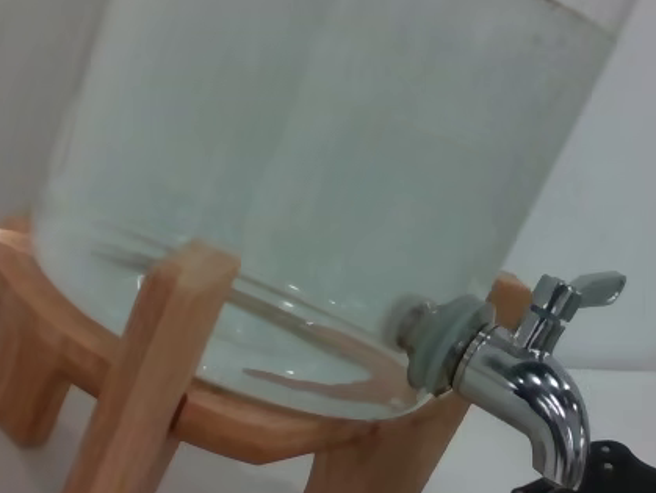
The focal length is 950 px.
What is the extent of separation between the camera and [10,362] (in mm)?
368

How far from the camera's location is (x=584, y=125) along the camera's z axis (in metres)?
0.64

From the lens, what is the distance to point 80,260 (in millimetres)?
281

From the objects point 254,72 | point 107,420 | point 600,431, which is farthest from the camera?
point 600,431

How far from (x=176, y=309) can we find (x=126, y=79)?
0.285 feet

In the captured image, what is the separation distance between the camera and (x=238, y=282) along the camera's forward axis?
0.914 ft

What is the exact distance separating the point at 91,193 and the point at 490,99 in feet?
0.39

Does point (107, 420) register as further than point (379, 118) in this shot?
No

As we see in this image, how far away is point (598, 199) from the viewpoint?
2.246ft

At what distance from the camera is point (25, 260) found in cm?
27.6

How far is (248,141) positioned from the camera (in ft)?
0.86

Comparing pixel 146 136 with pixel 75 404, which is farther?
pixel 75 404

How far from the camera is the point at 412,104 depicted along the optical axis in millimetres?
254

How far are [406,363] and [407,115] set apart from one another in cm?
7.7

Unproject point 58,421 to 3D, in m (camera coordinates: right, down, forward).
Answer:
(-0.114, 0.074, 0.397)

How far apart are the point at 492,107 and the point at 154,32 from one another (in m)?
0.09

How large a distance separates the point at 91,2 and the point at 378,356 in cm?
19.5

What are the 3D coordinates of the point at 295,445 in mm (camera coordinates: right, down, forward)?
(-9, 53, 253)

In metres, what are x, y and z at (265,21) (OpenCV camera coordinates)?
(-0.016, -0.058, 0.251)

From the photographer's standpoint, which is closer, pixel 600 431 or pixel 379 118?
pixel 379 118

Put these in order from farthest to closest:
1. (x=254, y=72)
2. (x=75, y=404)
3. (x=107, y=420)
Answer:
(x=75, y=404) > (x=254, y=72) > (x=107, y=420)

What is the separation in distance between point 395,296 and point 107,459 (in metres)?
0.10

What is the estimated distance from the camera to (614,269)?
2.435 ft
